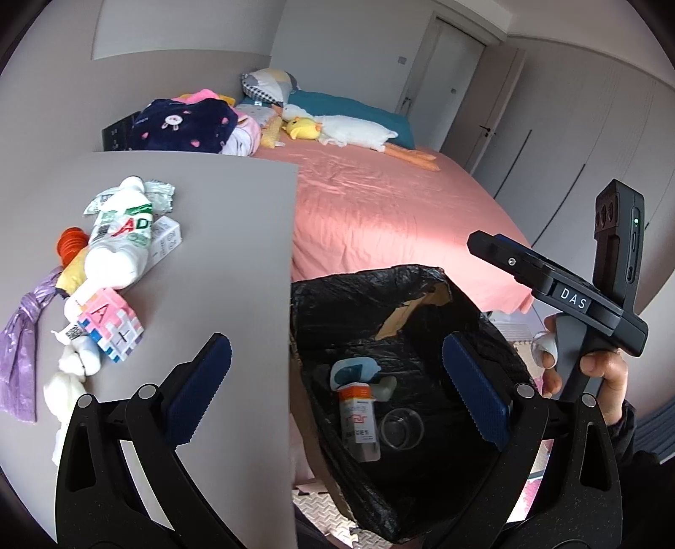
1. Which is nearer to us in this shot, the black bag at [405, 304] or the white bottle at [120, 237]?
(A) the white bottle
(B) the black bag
A
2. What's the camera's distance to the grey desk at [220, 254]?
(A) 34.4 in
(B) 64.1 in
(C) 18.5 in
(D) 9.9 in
D
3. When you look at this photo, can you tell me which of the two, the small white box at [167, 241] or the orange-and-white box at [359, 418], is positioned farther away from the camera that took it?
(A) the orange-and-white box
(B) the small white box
A
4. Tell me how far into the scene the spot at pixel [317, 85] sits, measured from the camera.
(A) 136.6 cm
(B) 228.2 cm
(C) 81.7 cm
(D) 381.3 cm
B
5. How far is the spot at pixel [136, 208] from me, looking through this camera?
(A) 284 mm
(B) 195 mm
B
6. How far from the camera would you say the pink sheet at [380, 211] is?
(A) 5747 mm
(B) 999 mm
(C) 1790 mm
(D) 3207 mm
B
